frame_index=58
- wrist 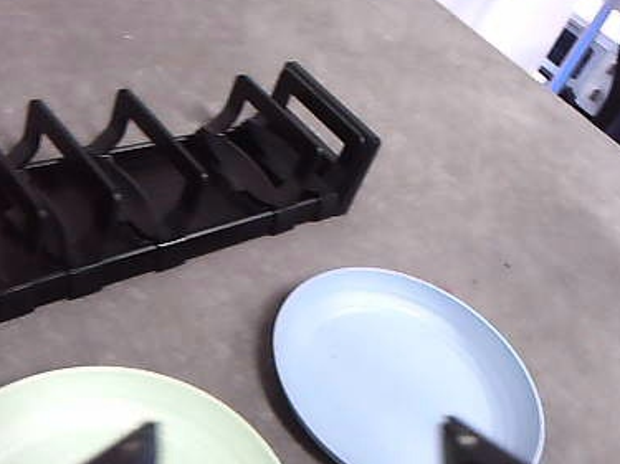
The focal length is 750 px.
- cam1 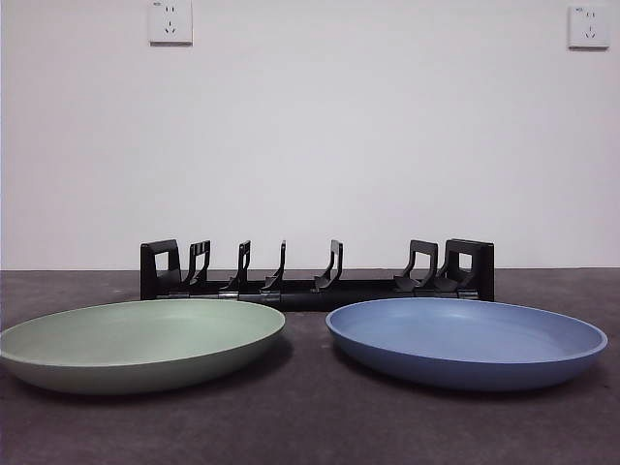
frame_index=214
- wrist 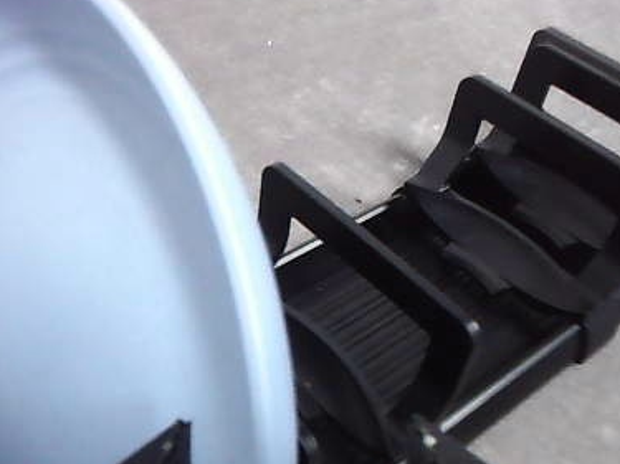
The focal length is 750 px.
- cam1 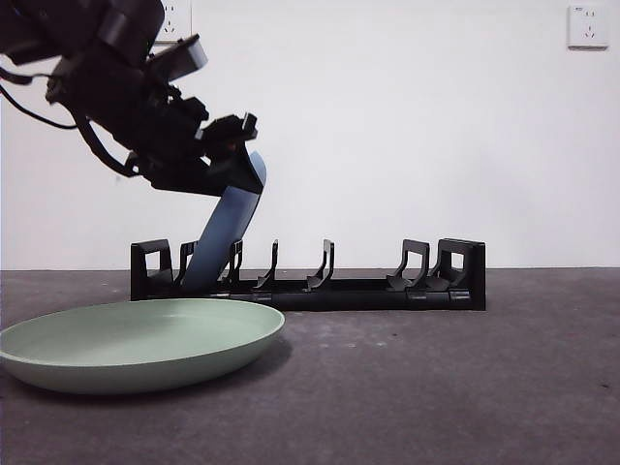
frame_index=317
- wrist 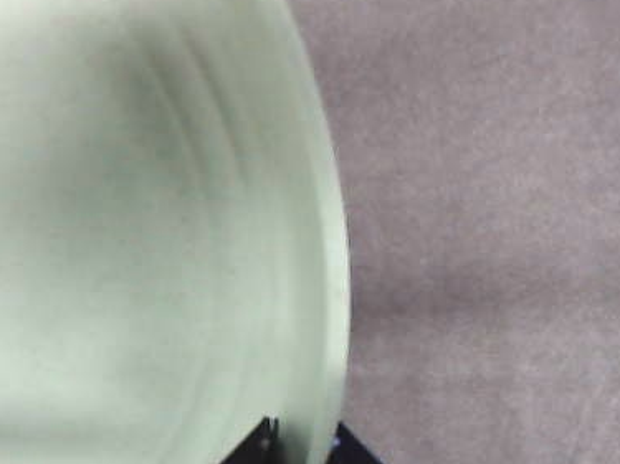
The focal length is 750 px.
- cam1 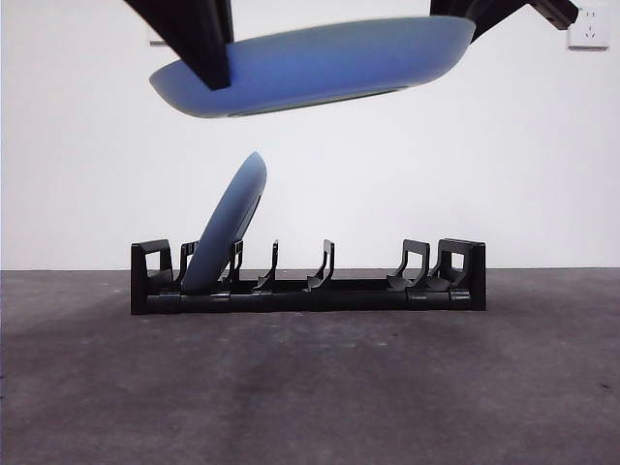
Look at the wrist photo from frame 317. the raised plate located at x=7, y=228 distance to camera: 6.1 inches
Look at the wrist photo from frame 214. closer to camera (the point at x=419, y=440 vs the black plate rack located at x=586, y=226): the point at x=419, y=440
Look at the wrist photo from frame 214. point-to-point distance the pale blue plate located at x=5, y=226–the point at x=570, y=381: 9.3 inches
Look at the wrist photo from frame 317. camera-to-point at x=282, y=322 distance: 5.9 inches
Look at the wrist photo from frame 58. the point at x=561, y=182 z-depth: 33.2 inches
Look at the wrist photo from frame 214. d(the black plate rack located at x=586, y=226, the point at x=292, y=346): 6.2 inches
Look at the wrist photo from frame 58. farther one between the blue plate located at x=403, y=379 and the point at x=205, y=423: the blue plate located at x=403, y=379
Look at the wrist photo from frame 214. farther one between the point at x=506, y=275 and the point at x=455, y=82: the point at x=455, y=82
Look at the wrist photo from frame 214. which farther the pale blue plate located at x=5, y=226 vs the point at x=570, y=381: the point at x=570, y=381
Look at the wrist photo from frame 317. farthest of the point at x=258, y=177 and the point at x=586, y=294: the point at x=586, y=294
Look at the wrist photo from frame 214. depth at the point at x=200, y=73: 18.9 inches
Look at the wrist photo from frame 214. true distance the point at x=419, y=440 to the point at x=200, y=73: 15.5 inches
